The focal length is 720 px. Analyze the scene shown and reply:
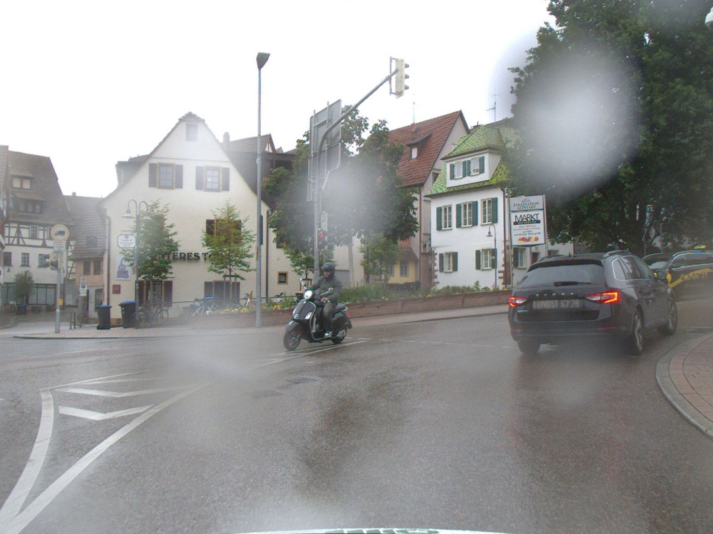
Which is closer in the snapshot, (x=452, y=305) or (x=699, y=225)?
(x=452, y=305)

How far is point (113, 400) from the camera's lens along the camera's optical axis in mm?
8336

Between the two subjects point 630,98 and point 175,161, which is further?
point 175,161

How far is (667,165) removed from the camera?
3027 cm

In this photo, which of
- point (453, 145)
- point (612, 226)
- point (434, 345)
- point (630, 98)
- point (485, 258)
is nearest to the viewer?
point (434, 345)

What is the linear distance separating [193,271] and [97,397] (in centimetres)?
3156

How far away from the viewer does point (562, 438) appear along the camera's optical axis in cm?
982

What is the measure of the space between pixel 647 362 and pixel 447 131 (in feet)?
184

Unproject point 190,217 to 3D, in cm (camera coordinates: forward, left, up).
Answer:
(3954, 919, 260)

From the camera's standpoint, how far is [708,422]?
20.8 ft

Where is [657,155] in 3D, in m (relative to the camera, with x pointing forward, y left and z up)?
(29.52, -12.27, 4.33)

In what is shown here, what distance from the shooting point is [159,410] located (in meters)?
7.65

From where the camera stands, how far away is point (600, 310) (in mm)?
9808

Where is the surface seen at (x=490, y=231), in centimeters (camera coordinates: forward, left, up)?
(4794, -892, 223)

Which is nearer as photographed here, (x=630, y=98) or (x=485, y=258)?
(x=630, y=98)

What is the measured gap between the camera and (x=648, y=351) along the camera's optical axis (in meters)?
10.5

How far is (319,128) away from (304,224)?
17.1 feet

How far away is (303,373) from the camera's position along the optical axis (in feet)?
33.3

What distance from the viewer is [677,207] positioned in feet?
103

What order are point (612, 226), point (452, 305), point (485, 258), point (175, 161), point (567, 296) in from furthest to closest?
1. point (485, 258)
2. point (175, 161)
3. point (612, 226)
4. point (452, 305)
5. point (567, 296)

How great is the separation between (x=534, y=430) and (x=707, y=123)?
2289cm

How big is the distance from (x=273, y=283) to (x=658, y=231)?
66.0ft

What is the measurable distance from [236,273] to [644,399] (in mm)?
34013
